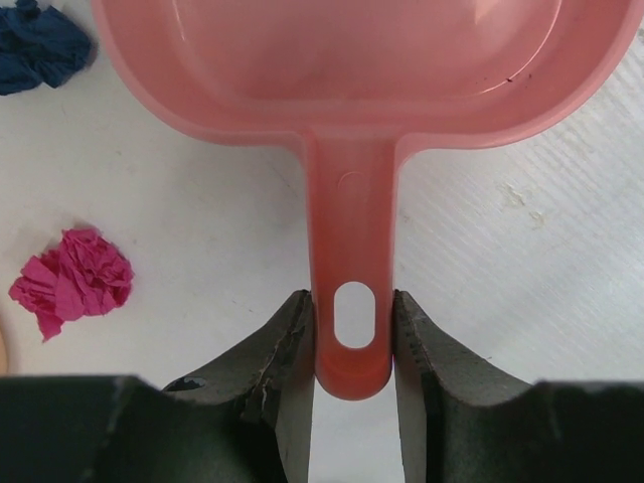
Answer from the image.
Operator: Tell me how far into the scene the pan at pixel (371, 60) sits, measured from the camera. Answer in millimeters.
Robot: 144
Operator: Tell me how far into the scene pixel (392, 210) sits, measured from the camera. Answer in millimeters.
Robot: 117
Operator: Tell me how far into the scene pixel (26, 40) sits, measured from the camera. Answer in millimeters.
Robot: 156
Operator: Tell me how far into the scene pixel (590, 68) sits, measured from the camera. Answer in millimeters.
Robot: 101
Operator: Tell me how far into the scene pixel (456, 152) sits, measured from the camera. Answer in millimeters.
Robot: 157
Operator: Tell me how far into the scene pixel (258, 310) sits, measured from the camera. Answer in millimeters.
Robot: 213
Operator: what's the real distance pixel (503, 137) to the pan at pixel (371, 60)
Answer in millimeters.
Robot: 58
